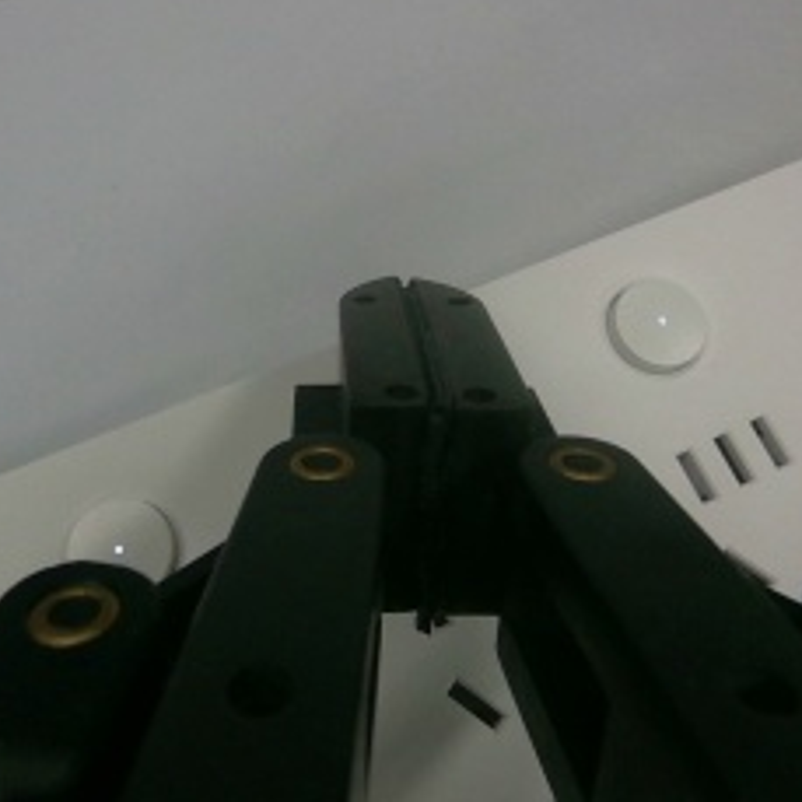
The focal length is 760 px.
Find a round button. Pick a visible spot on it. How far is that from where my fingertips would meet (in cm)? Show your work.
Where the fingertips would meet: pixel (418, 395), depth ~ 11.2 cm
Round button: pixel (656, 320), depth ~ 11.5 cm
Ahead = object depth - fingertip depth = 11.5 - 11.2 = 0.3 cm
Right of the fingertips ~ 3.6 cm
Down from the fingertips ~ -1.1 cm
Distance = sqrt(ahead**2 + right**2 + down**2) = sqrt(0.3**2 + 3.6**2 + (-1.1)**2) = 3.8 cm
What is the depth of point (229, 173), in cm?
15.8
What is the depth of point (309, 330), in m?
0.148
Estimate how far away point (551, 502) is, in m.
0.071
